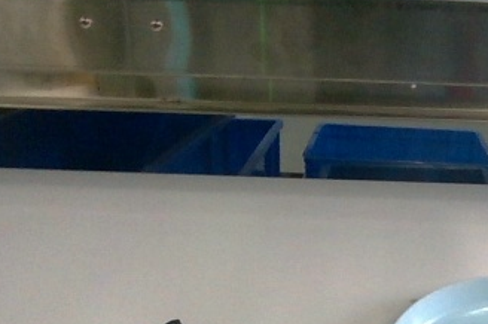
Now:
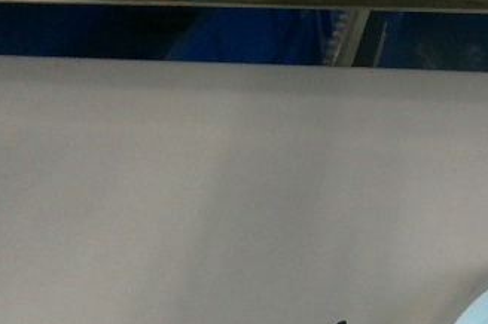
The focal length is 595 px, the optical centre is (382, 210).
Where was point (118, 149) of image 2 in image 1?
[86, 225]
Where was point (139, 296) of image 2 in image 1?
[100, 321]
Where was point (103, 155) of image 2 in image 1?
[73, 229]
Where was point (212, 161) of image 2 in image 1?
[170, 232]
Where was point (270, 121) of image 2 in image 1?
[220, 208]
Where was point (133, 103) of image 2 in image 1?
[101, 197]
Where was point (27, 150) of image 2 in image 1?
[2, 226]
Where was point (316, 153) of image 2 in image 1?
[259, 227]
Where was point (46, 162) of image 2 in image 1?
[19, 234]
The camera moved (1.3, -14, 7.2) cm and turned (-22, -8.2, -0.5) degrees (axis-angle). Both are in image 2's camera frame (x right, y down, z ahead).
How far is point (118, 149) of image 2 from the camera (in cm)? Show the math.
Match in image 1: (86, 225)
Lens distortion: small
Corrected for the turn = (86, 225) rotated by (22, 8.2, 0.5) degrees = (172, -9)
Shift in y = -9 - 149 = -158 px
Pixels from centre = -9 - 210 = -219 px
Depth = (focal length * move down - pixels from centre * move ahead) / shift = (595 * (-14) - (-219) * 7.2) / (-158) = (-8330 - (-1576.8)) / (-158) = -6753.2 / (-158) = 42.7 cm
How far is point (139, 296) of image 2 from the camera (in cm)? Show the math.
Match in image 1: (100, 321)
Lens distortion: small
Corrected for the turn = (100, 321) rotated by (22, 8.2, 0.5) degrees = (198, 88)
Shift in y = 88 - 296 = -208 px
Pixels from centre = 88 - 210 = -122 px
Depth = (focal length * move down - pixels from centre * move ahead) / shift = (595 * (-14) - (-122) * 7.2) / (-208) = (-8330 - (-878.4)) / (-208) = -7451.6 / (-208) = 35.8 cm
